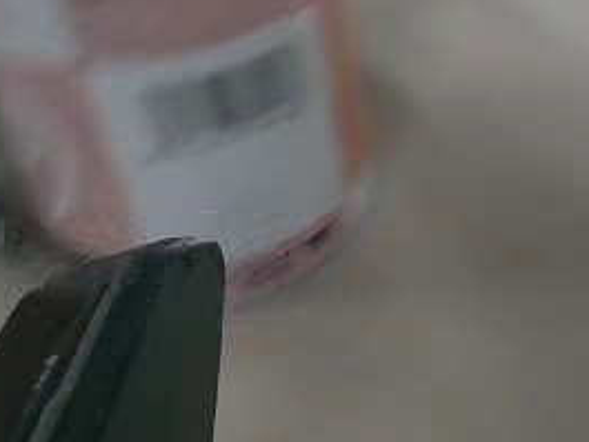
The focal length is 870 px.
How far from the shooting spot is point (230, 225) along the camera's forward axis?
0.521 feet

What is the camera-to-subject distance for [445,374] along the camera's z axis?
13.9 centimetres

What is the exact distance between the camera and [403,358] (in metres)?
0.144

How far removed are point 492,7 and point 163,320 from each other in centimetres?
17.4

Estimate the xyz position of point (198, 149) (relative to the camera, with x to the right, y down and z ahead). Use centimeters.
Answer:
(-1.6, -1.2, 15.1)

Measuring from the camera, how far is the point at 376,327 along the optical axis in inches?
5.97

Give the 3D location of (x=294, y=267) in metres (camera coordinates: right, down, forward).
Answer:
(0.000, 0.009, 0.166)

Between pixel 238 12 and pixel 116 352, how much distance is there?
8.2cm

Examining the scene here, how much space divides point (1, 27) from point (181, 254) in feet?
0.235

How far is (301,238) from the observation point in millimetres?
165

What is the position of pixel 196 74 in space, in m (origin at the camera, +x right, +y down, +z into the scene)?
(-0.015, -0.024, 0.144)

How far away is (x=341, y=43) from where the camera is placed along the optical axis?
160 mm

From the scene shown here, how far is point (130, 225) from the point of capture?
16.0cm

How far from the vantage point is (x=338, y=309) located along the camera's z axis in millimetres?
157

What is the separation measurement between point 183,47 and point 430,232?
58mm

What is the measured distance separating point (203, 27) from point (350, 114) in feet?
0.127

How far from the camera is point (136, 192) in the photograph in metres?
0.156
